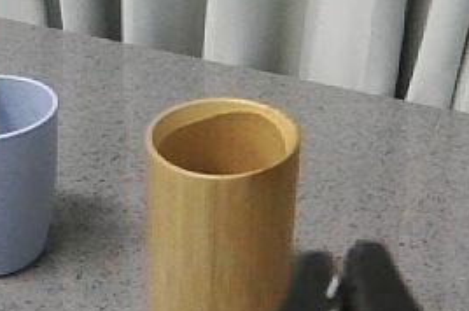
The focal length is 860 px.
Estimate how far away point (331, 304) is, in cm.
9.6
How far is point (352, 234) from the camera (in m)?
0.593
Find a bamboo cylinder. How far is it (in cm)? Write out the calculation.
Position in the image: (224, 154)
Edges: (146, 235), (291, 235)
Span in pixels = 291 - 146 = 145 px
Real span ≈ 7.5 cm
Depth = focal length · real span / span in pixels = 860 · 7.5 / 145 = 44.5 cm
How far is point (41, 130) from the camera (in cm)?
48.7
